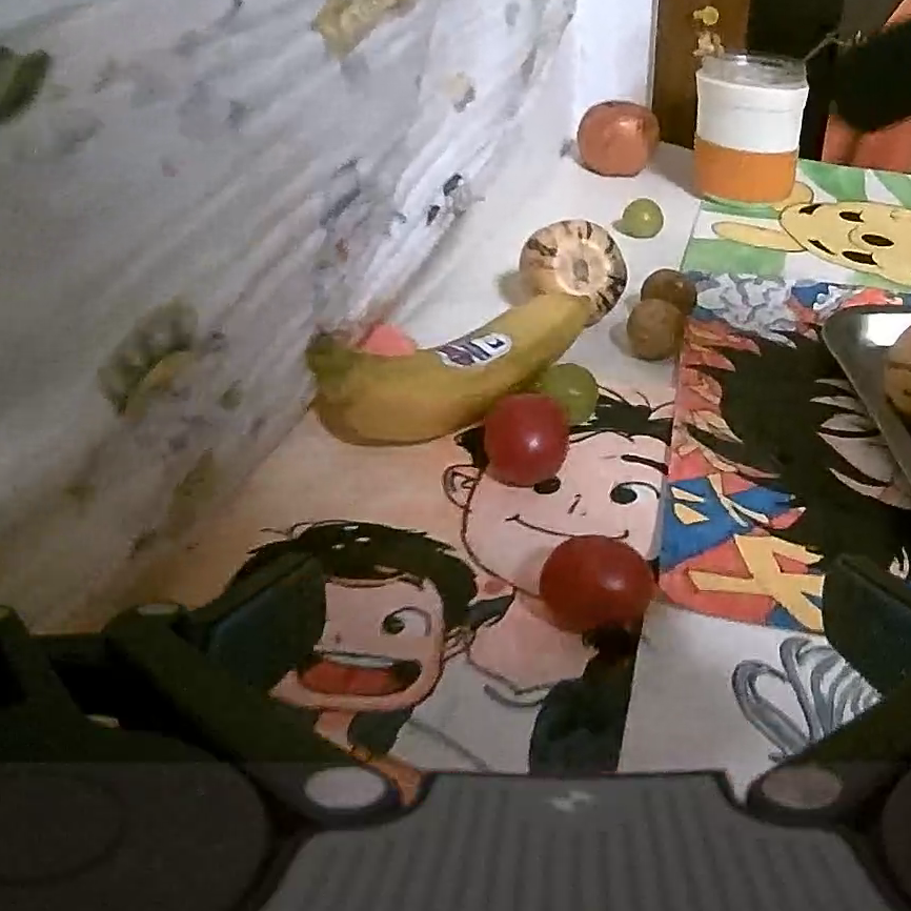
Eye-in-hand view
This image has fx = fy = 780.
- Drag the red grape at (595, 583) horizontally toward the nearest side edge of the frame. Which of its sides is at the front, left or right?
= right
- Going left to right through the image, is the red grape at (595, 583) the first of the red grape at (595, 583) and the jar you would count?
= yes
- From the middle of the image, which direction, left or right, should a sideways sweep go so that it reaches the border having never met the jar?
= left
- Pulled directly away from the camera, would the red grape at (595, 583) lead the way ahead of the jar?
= no
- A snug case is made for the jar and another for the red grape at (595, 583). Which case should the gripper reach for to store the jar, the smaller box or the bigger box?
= the bigger box
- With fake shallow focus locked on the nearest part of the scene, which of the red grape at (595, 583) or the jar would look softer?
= the jar
